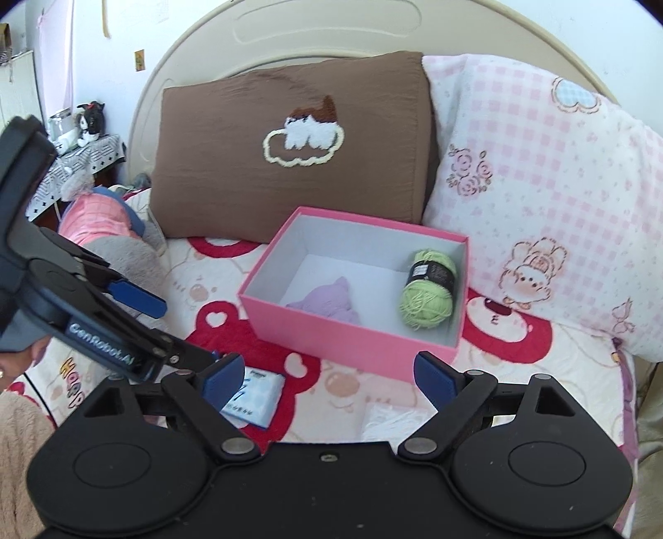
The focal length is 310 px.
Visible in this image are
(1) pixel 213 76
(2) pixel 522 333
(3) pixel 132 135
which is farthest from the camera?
(3) pixel 132 135

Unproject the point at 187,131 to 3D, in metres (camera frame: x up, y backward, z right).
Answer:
(0.330, -0.547, -0.301)

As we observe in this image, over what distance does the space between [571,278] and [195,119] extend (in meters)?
0.761

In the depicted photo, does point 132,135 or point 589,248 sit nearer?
point 589,248

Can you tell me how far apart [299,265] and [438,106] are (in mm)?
355

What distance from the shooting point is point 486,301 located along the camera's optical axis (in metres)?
0.471

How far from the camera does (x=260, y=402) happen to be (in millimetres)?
375

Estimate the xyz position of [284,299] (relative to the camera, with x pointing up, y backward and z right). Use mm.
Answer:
(-19, -503, -75)

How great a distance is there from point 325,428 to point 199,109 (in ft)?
2.094

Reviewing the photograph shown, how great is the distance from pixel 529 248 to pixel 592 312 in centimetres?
17.3

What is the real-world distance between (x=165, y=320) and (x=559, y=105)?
704mm

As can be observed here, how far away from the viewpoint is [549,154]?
1.047 feet

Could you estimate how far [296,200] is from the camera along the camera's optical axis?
19.65 inches

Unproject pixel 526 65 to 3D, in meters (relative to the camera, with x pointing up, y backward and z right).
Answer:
(0.285, -0.258, 0.253)

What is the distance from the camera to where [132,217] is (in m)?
0.536

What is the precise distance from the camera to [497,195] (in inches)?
14.87

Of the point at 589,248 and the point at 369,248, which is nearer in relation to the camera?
the point at 589,248

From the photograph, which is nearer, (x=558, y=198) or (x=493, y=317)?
(x=558, y=198)

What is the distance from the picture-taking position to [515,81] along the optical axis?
27.9 centimetres

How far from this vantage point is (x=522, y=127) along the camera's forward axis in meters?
0.314

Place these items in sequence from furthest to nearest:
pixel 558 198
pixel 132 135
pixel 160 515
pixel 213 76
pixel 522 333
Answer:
pixel 132 135
pixel 213 76
pixel 522 333
pixel 558 198
pixel 160 515

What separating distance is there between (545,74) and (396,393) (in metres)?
0.478

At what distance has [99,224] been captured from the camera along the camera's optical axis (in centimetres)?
42.1
